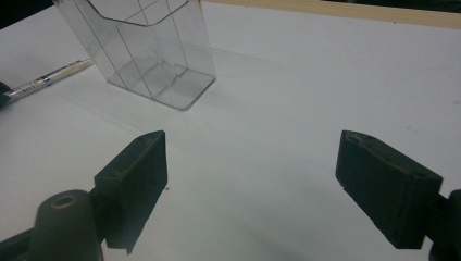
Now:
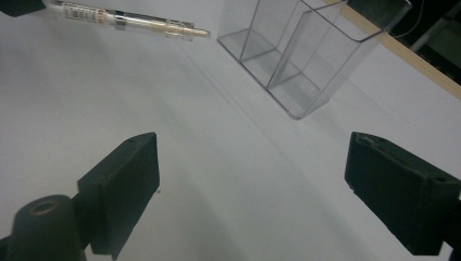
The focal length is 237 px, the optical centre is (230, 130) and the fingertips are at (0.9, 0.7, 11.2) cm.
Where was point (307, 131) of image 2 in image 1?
[197, 115]
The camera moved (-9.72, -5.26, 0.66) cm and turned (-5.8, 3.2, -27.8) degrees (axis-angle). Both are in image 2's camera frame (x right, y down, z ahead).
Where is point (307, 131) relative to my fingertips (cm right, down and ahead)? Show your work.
In image 1: (197, 115)
Lens distortion: small
Without the rotation = (197, 115) rotated by (5.8, -3.2, 27.8) degrees = (200, 74)
Parallax in x = 200 - 307 = -107 px
Pixels from centre = 200 - 230 = -30 px
Depth = (focal length * move right - pixels from centre * move ahead) / parallax = (237 * (-9.72) - (-30) * 0.66) / (-107) = (-2303.64 - (-19.8)) / (-107) = -2283.84 / (-107) = 21.3 cm
Right of the camera = (x - centre x) * depth / focal length = (307 - 230) * 21.3 / 237 = 6.9 cm
Down from the camera = (y - centre y) * depth / focal length = (131 - 130) * 21.3 / 237 = 0.1 cm
Offset = (right, down, depth) - fingertips = (6.9, 0.1, 21.3) - (0.9, 0.7, 11.2) = (6.0, -0.6, 10.1) cm
Between the fingers? no
